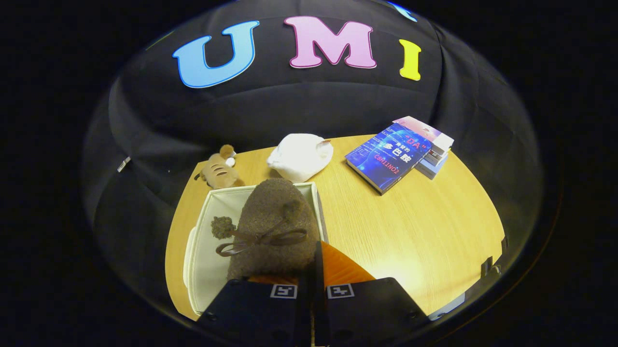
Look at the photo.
What distance separates pixel (203,112) from the camera in cm? No need to be exact.
45

Is the bench at (410,226) nearer the camera than the plush toy at (219,171) is? Return a boolean.
true

How much distance separates the camera from the open white storage box at (204,250) in cm? No need to be exact.
18

How much distance separates the camera from the white bag at (300,155) in cm? No need to be exact.
39

Could you figure out which of pixel (427,262) and pixel (422,156) is farther away?
pixel (422,156)

I want to know how far pixel (310,101) is from the camera. In cm, please. No need to be exact.
54

